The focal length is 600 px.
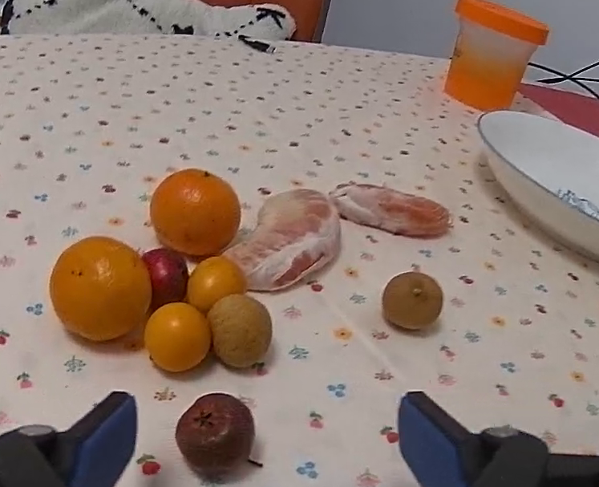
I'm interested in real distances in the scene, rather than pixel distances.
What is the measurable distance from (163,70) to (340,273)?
28.7 cm

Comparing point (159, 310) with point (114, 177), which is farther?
point (114, 177)

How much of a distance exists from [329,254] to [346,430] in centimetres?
9.7

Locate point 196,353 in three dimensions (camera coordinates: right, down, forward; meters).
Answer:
(-0.037, 0.039, 0.209)

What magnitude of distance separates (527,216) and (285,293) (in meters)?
0.204

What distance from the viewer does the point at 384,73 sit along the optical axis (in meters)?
0.616

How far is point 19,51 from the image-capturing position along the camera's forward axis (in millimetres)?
466

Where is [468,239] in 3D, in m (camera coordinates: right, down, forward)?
(0.102, -0.003, 0.351)

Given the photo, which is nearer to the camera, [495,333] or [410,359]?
[410,359]

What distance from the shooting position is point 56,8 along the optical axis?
0.812 metres

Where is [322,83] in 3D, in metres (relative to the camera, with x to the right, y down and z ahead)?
(0.022, -0.148, 0.538)

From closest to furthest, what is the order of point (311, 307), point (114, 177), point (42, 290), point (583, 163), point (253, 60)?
1. point (42, 290)
2. point (311, 307)
3. point (114, 177)
4. point (583, 163)
5. point (253, 60)

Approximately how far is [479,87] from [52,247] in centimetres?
47.3

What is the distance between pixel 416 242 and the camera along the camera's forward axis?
332 millimetres

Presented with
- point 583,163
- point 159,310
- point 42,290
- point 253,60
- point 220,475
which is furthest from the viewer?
point 253,60

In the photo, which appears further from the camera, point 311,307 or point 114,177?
point 114,177

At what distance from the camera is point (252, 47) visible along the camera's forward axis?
59.5 centimetres

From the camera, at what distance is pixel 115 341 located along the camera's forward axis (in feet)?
0.721

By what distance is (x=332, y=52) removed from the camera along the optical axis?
64.6 cm

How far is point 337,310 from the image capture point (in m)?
0.267

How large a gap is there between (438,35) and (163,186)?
4.591 feet

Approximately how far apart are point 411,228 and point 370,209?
1.02 inches

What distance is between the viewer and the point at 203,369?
8.63 inches
